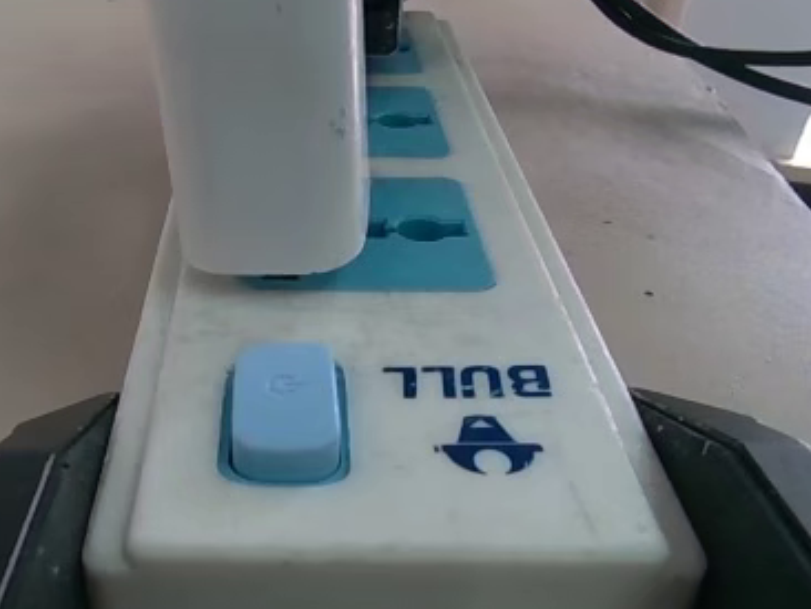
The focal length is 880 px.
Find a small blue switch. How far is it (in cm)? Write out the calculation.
Position in the image: (286, 401)
Opposite edges: (227, 414), (342, 414)
Apparent size = 342 - 227 = 115 px
True size ≈ 1.1 cm
Depth = focal length × true size / apparent size = 880 × 1.1 / 115 = 8.4 cm
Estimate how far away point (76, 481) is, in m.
0.083
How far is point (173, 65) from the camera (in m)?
0.092
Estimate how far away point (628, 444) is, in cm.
8.9
